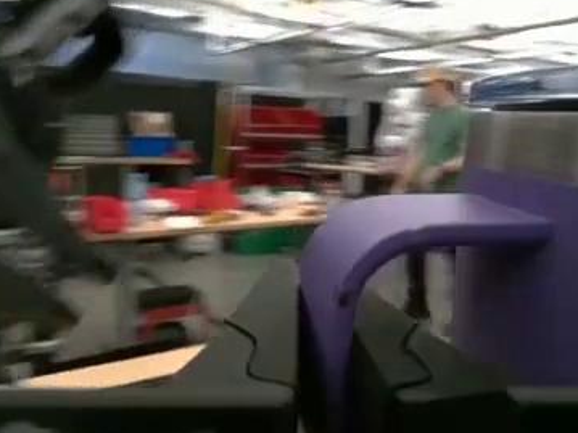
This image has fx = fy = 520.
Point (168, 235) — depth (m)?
2.307 m
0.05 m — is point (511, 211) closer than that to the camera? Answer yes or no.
no
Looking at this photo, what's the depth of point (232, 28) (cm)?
499.0 cm
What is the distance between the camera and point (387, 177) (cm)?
385.7 cm
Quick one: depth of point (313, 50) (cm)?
535.4 cm
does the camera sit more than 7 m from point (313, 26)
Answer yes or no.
no
